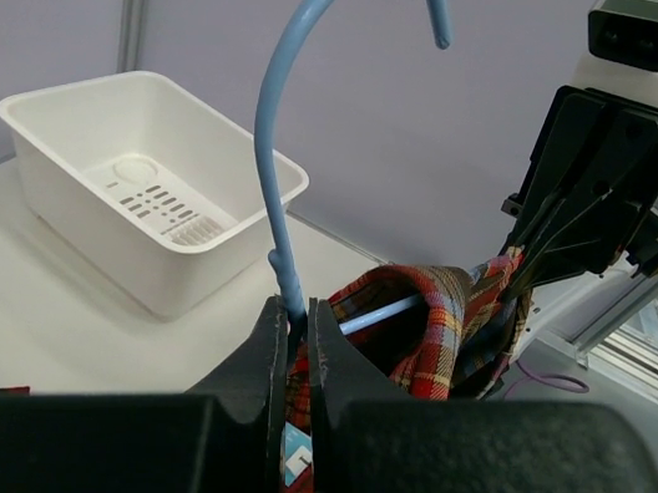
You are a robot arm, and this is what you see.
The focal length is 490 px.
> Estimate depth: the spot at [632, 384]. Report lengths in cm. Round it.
Estimated at 92 cm.
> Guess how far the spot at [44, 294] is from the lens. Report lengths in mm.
Around 606 mm.
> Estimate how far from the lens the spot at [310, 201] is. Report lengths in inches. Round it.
39 in, roughly.
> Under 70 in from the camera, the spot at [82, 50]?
yes
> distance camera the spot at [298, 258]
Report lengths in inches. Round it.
33 in from the camera.
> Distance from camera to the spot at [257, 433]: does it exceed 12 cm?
no
